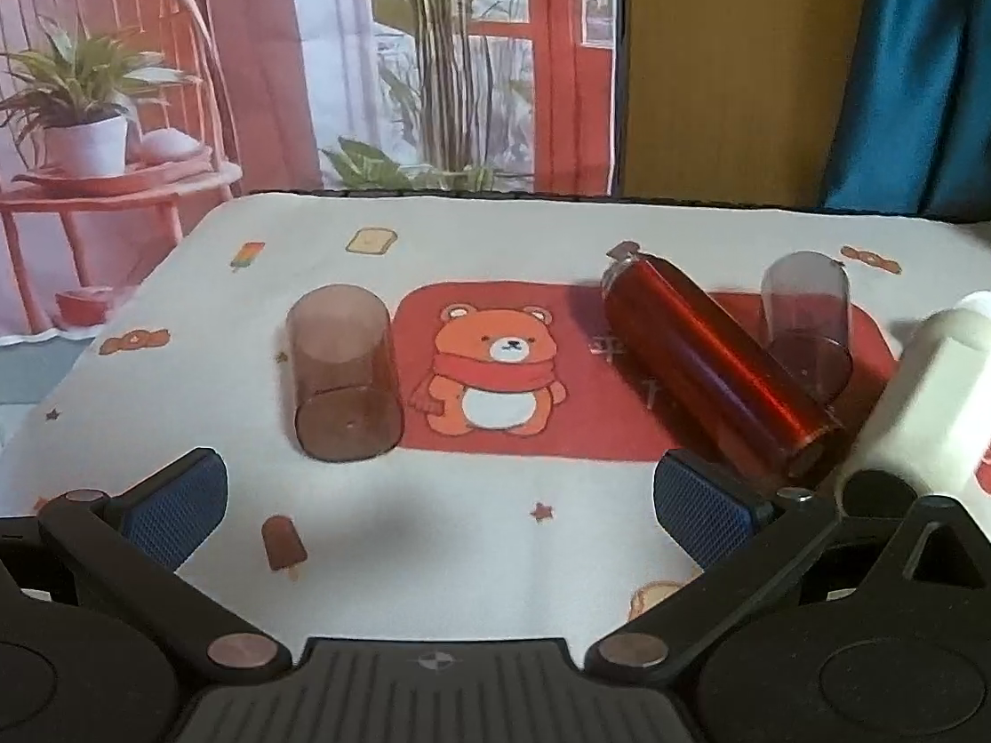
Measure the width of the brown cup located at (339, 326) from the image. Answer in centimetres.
5.8 cm
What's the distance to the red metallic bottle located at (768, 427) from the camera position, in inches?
12.3 in
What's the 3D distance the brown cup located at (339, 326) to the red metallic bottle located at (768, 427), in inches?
9.8 in
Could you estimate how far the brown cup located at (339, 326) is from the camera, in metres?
0.387 m
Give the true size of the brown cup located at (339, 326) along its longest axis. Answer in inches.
4.3 in
